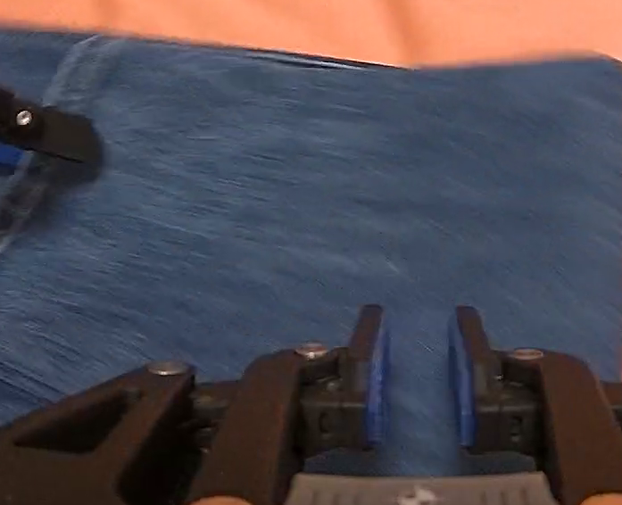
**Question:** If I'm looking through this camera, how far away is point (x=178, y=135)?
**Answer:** 28.7 centimeters.

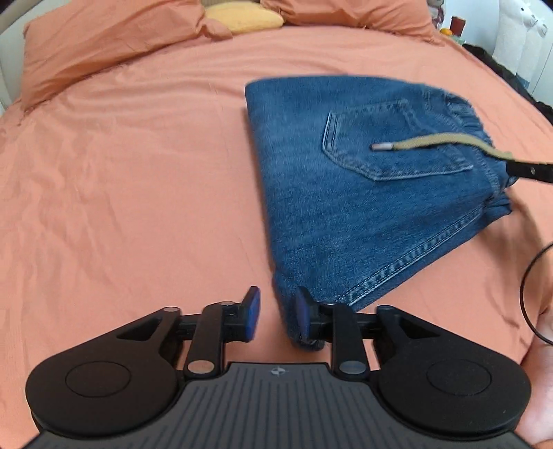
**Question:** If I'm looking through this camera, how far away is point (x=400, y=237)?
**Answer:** 18.3 centimeters.

